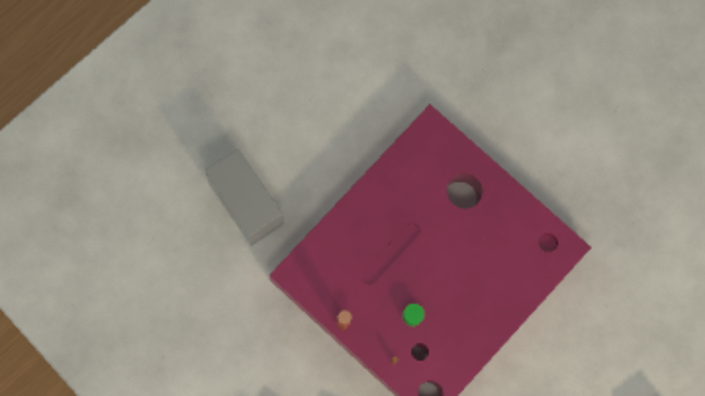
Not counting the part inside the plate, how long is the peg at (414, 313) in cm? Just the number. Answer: 1.8
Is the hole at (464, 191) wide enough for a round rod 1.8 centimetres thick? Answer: Yes.
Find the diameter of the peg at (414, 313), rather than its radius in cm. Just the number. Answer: 1.7
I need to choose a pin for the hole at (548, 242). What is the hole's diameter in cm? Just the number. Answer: 1.6
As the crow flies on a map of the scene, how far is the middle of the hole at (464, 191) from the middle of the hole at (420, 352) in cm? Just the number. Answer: 14.2
